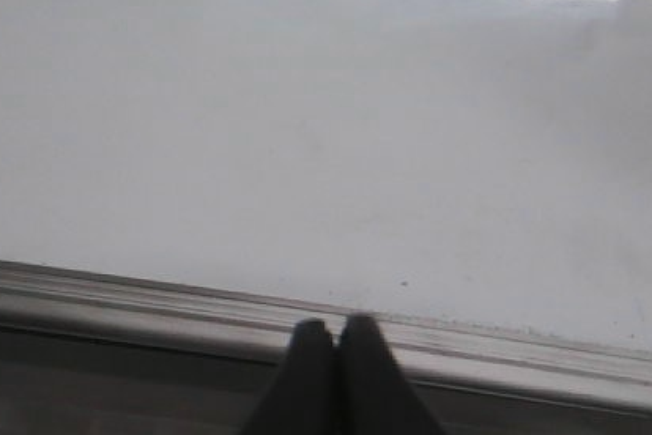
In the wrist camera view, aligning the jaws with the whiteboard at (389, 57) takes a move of 23 mm to the right and 7 mm up.
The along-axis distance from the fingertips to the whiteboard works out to 188 mm.
